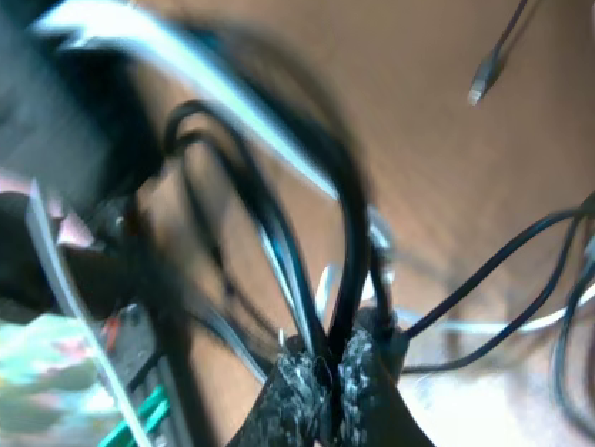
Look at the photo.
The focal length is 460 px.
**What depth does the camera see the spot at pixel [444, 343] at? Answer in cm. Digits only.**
23.5

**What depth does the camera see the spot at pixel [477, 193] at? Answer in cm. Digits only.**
24.9

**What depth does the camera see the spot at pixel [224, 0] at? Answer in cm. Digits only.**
55.7

